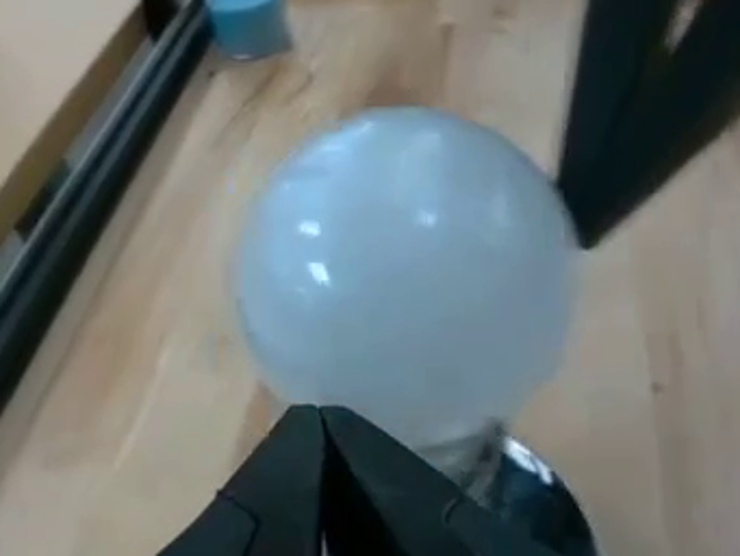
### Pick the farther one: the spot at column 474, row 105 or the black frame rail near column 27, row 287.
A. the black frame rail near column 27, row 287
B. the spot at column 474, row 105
B

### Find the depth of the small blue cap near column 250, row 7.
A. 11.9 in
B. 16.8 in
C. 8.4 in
B

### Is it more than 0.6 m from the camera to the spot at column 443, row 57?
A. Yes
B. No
B

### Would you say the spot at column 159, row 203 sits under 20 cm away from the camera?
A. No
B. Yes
A

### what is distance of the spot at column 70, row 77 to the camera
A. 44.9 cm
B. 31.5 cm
A

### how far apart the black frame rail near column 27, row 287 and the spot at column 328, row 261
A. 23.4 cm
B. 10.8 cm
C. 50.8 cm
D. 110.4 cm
A

